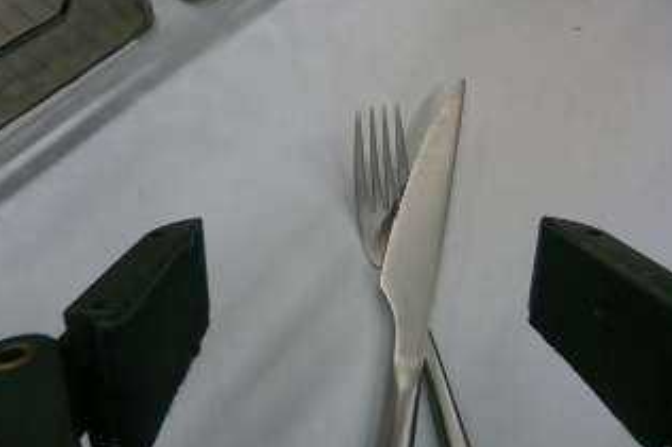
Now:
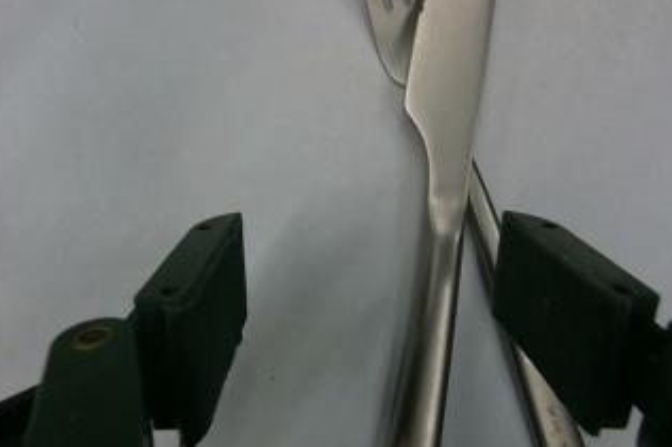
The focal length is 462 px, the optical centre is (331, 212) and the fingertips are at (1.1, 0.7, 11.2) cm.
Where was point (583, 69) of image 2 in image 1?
[512, 268]
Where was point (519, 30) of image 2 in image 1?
[466, 237]
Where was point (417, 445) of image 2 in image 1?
out of view
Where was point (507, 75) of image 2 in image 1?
[457, 268]
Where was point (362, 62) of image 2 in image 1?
[350, 248]
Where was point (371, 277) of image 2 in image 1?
[340, 420]
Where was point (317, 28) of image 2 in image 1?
[319, 219]
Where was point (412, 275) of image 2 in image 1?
[377, 421]
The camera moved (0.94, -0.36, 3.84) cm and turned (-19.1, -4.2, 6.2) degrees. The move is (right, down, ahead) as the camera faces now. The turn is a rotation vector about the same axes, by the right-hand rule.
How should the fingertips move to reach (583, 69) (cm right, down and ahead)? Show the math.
In image 1: (512, 268)
Lens distortion: small
Corrected for the turn = (512, 268) rotated by (19.1, 4.2, -6.2) degrees = (554, 88)
Shift in x = 554 - 583 = -29 px
Pixels from centre = 554 - 331 = 223 px
Depth = (focal length * move right - pixels from centre * move ahead) / shift = (462 * 0.94 - 223 * 3.84) / (-29) = (434.28 - 856.32) / (-29) = -422.04 / (-29) = 14.6 cm
Right of the camera ~ 8.1 cm
Down from the camera ~ -4.6 cm
From the fingertips = (right, down, depth) - fingertips = (8.1, -4.6, 14.6) - (1.1, 0.7, 11.2) = (7.0, -5.3, 3.4) cm
Between the fingers? no
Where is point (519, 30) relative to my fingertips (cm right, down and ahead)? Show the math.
In image 1: (466, 237)
Lens distortion: small
Corrected for the turn = (466, 237) rotated by (19.1, 4.2, -6.2) degrees = (504, 60)
Shift in y = 60 - 30 = 30 px
Pixels from centre = 60 - 212 = -152 px
Depth = (focal length * move down - pixels from centre * move ahead) / shift = (462 * (-0.36) - (-152) * 3.84) / 30 = (-166.32 - (-583.68)) / 30 = 417.36 / 30 = 13.9 cm
Right of the camera = (x - centre x) * depth / focal length = (519 - 331) * 13.9 / 462 = 5.7 cm
Down from the camera = (y - centre y) * depth / focal length = (30 - 212) * 13.9 / 462 = -5.5 cm
From the fingertips = (right, down, depth) - fingertips = (5.7, -5.5, 13.9) - (1.1, 0.7, 11.2) = (4.6, -6.2, 2.7) cm
Between the fingers? no
